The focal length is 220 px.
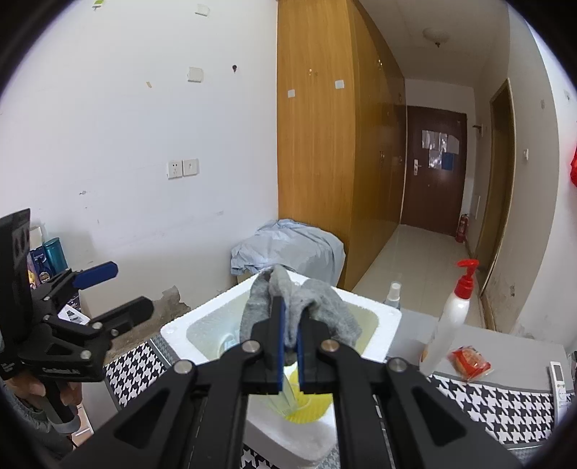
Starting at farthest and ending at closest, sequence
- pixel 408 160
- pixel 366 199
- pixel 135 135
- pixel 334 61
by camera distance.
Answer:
pixel 408 160 > pixel 366 199 > pixel 334 61 > pixel 135 135

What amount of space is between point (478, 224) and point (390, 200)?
1308 millimetres

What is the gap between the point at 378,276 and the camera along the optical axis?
1954 mm

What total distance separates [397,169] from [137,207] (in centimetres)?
281.8

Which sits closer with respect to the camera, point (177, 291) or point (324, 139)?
point (177, 291)

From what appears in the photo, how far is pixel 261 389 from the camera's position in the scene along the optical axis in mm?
66

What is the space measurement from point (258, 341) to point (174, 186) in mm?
1095

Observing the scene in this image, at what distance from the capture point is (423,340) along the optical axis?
0.337 metres

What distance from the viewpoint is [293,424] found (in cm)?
10.4

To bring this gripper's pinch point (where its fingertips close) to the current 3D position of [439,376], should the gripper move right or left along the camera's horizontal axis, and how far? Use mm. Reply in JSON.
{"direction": "right", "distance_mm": 251}

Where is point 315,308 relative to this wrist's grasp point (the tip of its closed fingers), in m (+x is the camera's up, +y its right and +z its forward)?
(0.003, 0.013, -0.015)

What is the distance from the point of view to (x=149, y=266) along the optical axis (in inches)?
37.24

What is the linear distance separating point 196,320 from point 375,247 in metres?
2.165

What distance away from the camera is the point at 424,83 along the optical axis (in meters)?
2.321

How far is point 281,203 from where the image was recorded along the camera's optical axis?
164.7 cm

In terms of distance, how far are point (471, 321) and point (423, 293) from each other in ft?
1.774

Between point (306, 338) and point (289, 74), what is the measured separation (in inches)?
65.84

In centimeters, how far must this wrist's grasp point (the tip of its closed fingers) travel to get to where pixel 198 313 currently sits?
12.4

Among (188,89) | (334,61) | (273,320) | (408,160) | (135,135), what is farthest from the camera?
(408,160)

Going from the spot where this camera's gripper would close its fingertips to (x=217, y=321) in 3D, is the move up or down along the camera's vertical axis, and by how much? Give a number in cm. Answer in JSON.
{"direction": "down", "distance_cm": 4.3}

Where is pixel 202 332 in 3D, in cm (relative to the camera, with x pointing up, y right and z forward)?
(-8.8, -8.6, 19.9)

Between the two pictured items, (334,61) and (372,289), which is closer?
(334,61)

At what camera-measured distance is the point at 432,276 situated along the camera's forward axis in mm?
1904

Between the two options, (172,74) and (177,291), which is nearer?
(172,74)

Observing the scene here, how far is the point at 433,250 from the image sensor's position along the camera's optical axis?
2448 millimetres

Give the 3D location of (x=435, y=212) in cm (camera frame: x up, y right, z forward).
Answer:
(53.5, 239.4, 300.9)

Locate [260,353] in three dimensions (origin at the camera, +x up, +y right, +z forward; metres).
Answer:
(-0.040, -0.010, 0.076)
